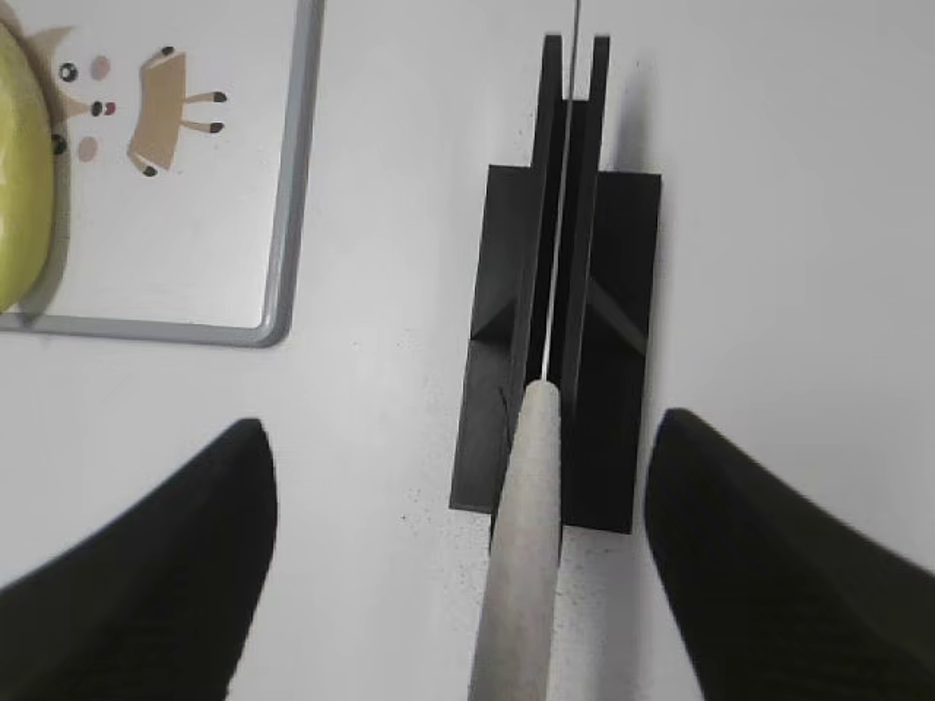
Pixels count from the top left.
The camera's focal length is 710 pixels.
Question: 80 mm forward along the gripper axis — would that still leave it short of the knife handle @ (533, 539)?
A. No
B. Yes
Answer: A.

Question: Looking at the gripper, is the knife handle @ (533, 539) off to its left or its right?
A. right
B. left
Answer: A.

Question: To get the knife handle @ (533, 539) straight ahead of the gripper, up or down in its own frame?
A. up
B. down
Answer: B.

